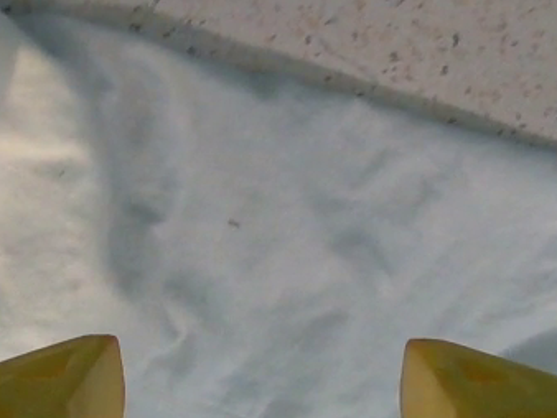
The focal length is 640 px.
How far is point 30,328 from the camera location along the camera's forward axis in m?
0.191

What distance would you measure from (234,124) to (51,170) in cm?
5.7

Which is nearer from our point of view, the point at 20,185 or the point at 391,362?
the point at 20,185

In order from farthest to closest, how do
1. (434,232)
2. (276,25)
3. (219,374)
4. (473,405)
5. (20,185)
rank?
(434,232) → (219,374) → (276,25) → (20,185) → (473,405)

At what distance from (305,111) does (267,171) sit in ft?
0.078

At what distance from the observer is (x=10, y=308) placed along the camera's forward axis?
187mm

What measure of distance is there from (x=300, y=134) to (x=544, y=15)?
11.1 cm

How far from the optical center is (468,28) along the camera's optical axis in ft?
0.753

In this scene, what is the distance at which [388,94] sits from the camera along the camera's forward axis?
22.2 cm

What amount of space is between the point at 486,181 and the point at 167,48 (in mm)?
133

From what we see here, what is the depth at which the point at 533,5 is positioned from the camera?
0.239 metres

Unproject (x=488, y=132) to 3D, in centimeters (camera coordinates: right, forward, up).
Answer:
(7.9, 24.4, 2.9)

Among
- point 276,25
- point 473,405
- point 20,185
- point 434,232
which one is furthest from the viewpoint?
point 434,232

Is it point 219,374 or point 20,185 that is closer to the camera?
point 20,185

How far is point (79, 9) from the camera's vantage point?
6.89 inches

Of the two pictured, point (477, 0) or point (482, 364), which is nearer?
point (482, 364)

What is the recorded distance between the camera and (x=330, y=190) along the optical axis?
0.221m

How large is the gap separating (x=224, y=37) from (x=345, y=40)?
4.2 centimetres

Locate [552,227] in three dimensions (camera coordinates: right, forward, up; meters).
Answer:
(0.110, 0.265, -0.007)

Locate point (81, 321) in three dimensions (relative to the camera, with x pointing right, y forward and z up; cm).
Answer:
(-6.0, 19.7, -3.4)

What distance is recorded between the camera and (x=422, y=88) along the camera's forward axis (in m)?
0.227

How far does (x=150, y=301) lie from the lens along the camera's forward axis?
0.204 metres

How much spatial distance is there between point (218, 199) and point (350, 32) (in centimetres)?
7.1
